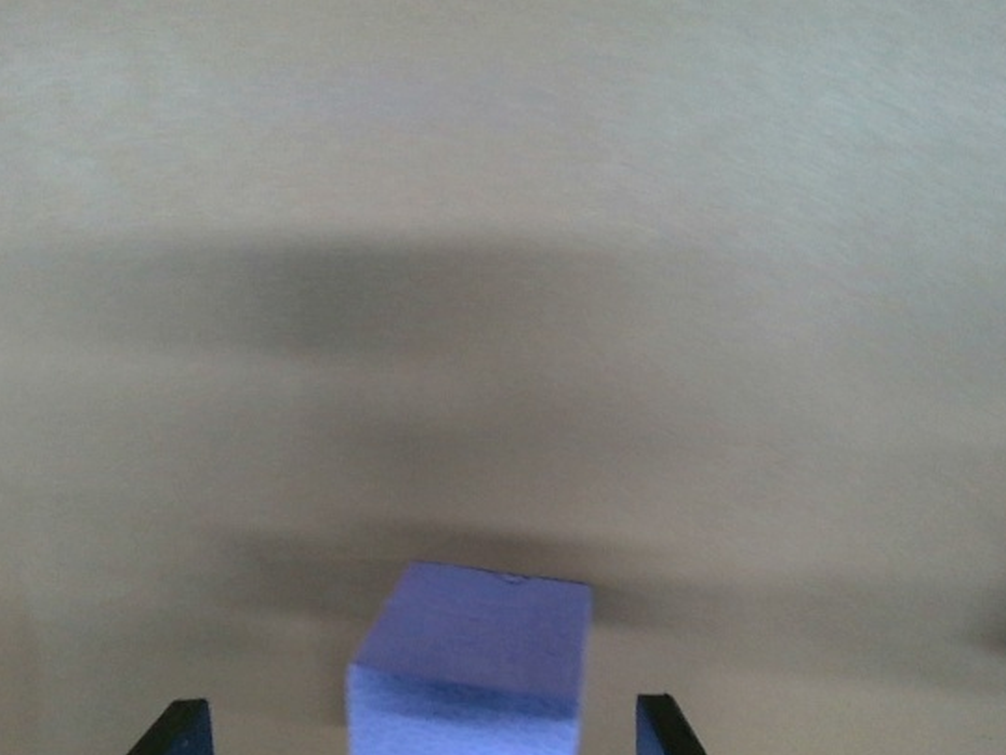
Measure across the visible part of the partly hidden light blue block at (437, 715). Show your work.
Actual span: about 5.8 cm
Edge pixels: (348, 705), (579, 732)
Apparent span = sqrt((579 - 348)^2 + (732 - 705)^2) = 233 px
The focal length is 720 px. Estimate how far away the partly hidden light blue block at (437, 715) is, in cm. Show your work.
Depth = focal length * actual span / apparent span = 720 * 5.8 / 233 = 17.9 cm
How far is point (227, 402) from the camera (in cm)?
22.8
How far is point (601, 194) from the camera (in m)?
0.188
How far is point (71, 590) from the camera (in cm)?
26.3
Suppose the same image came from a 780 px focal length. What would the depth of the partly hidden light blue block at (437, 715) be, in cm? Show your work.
Depth = focal length * actual span / apparent span = 780 * 5.8 / 233 = 19.4 cm
